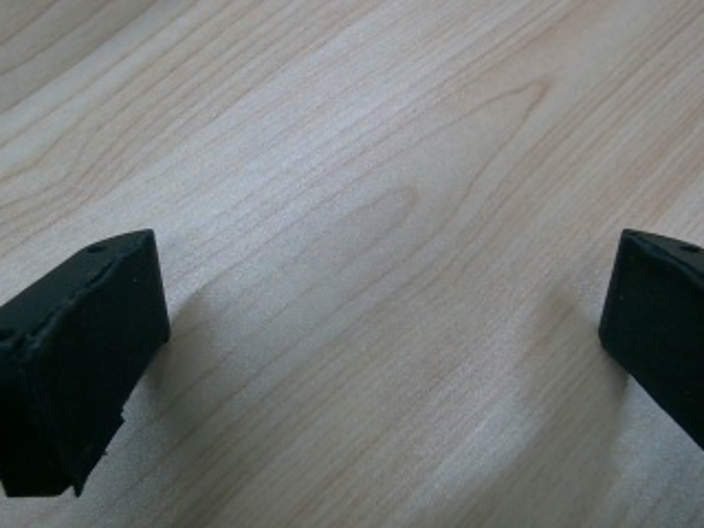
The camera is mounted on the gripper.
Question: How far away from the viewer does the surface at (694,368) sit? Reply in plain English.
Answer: Along the camera's viewing axis, the surface at (694,368) is 7.0 cm out.

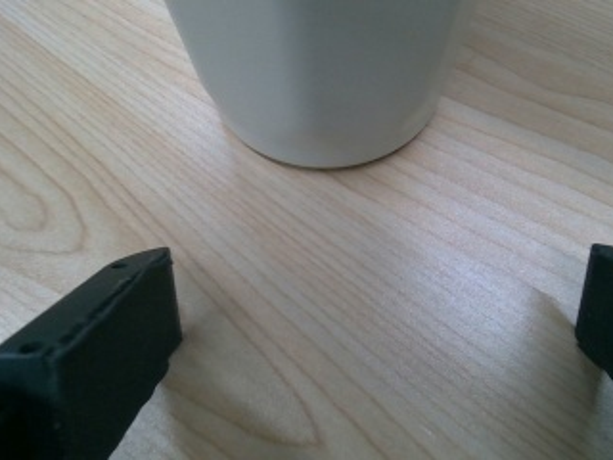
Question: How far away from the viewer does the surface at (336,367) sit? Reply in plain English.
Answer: Along the camera's viewing axis, the surface at (336,367) is 9.3 cm out.

